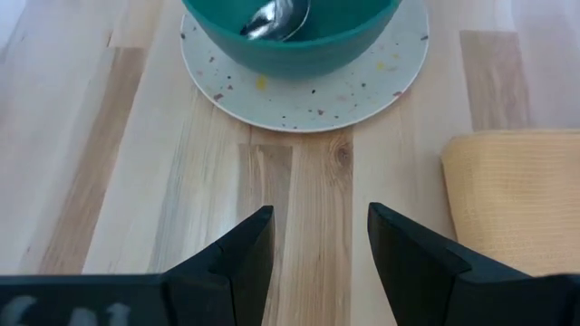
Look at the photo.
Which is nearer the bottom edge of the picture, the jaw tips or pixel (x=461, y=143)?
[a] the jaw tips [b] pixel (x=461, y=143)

a

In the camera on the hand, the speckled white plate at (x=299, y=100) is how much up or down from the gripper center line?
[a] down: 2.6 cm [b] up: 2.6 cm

b

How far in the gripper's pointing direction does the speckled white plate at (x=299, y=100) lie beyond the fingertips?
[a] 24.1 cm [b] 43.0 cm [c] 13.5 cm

c

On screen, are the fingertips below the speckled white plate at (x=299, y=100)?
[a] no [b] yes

b

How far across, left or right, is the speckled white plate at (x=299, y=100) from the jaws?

Left: 0.5 cm.

